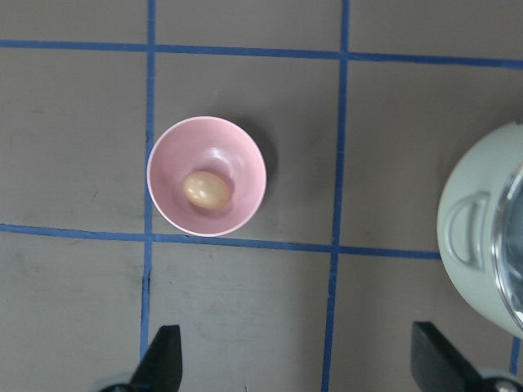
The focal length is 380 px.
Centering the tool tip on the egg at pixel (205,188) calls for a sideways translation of 3 in to the left.
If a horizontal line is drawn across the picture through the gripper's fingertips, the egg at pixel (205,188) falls above it.
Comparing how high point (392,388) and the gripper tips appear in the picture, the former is lower.
